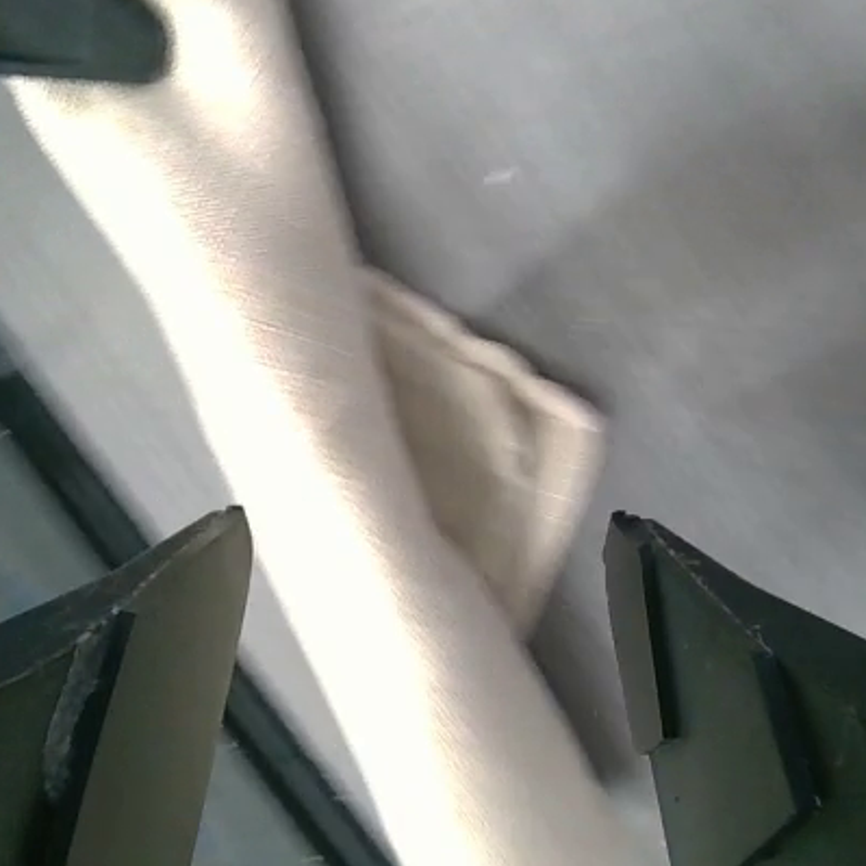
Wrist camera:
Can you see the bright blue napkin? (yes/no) No.
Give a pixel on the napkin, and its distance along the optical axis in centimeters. <289, 413>, 18.0 centimetres
